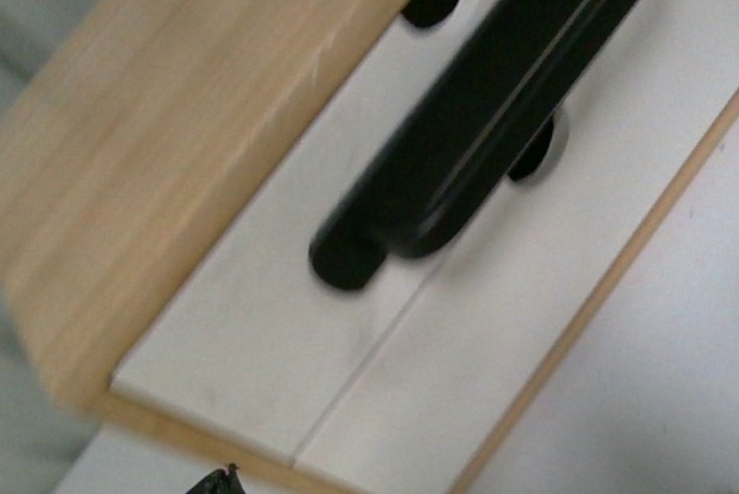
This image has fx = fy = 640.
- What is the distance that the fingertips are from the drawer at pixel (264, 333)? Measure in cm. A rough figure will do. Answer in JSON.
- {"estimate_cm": 12}
